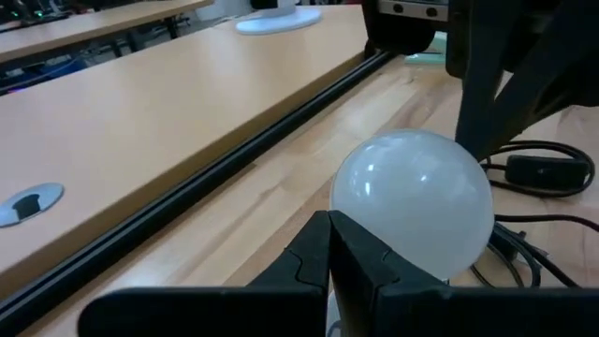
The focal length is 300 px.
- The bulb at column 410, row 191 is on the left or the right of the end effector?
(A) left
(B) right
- (B) right
